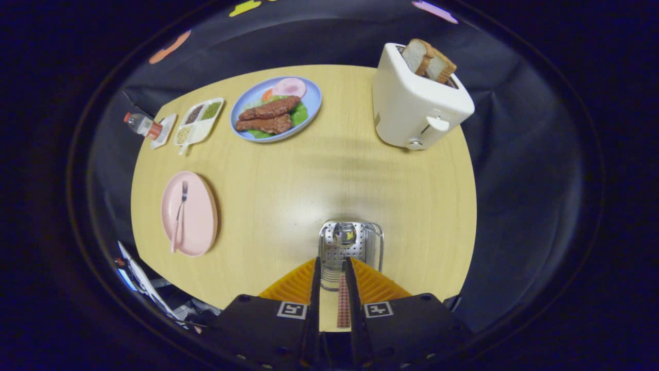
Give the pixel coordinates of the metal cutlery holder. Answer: (x=368, y=247)
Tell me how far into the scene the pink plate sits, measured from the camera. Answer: 26.9 centimetres
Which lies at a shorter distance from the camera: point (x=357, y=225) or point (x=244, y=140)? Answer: point (x=357, y=225)
